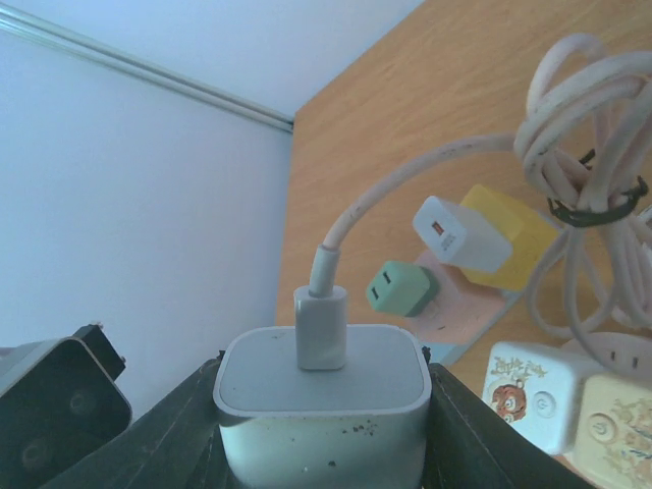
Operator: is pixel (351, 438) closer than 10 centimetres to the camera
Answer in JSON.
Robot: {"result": true}
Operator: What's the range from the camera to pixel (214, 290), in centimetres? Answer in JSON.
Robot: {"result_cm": 75.6}
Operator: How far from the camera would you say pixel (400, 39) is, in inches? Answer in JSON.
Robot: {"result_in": 22.8}
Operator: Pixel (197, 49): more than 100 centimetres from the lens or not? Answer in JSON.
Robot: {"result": false}
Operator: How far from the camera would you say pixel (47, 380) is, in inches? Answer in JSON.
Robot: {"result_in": 5.0}
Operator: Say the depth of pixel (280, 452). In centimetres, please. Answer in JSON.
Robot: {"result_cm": 7.6}
